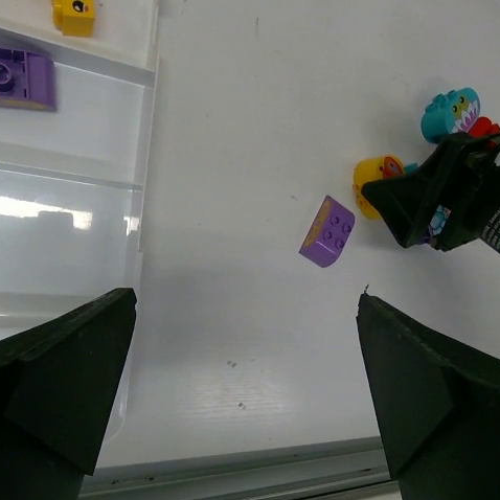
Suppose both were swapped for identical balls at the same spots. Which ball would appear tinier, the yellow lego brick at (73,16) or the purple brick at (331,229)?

the purple brick

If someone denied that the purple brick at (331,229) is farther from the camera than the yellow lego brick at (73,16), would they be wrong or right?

wrong

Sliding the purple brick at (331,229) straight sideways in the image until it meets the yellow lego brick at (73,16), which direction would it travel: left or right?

left

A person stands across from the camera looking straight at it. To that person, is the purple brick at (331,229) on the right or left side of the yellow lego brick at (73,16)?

left

